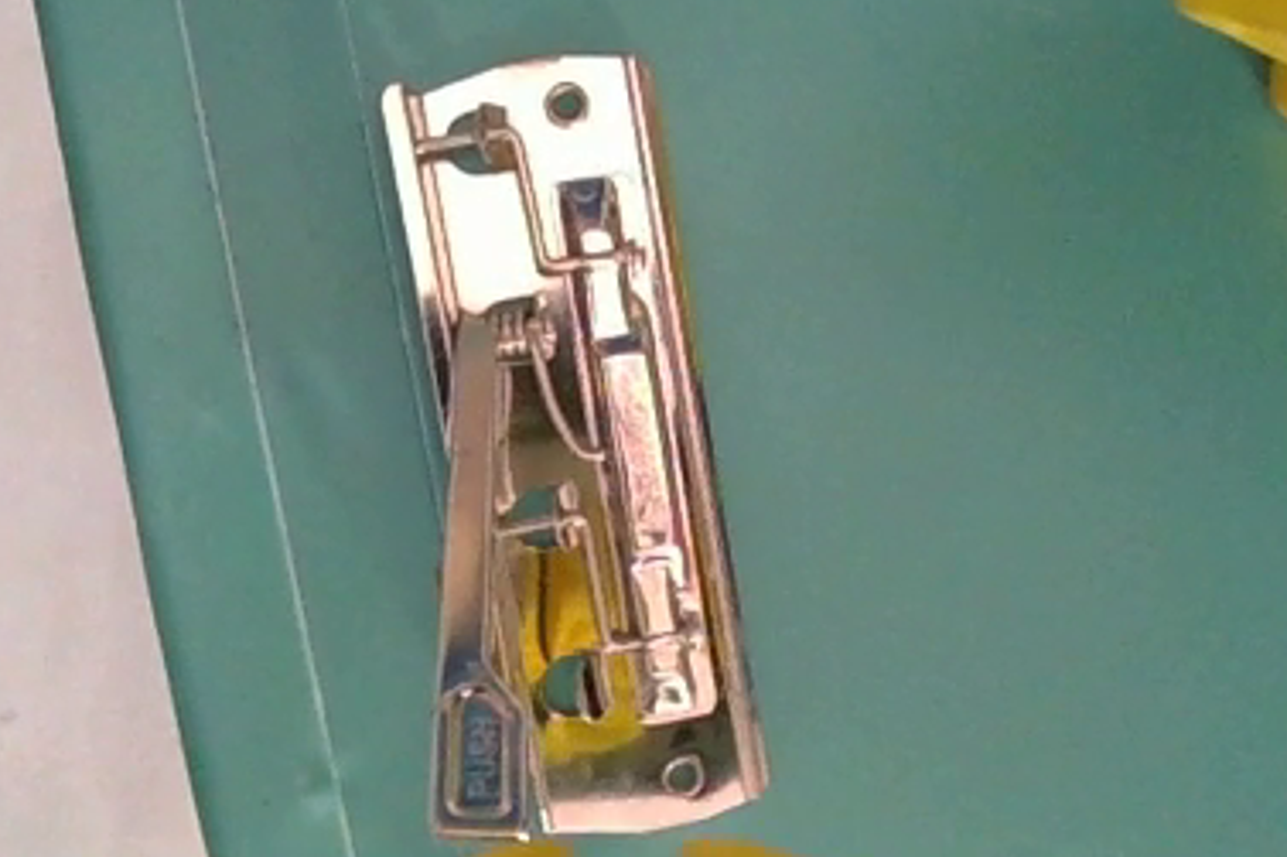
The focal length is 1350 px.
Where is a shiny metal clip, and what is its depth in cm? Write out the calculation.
Location: (595, 691)
Opposite edges: (548, 59), (601, 832)
Apparent span = sqrt((601 - 548)^2 + (832 - 59)^2) = 775 px
Actual span ≈ 9.9 cm
Depth = focal length * actual span / apparent span = 1350 * 9.9 / 775 = 17.2 cm
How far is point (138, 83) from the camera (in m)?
0.165
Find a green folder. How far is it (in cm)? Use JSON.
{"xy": [1210, 520], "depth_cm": 18.0}
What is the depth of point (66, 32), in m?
0.164
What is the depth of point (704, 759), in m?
0.175
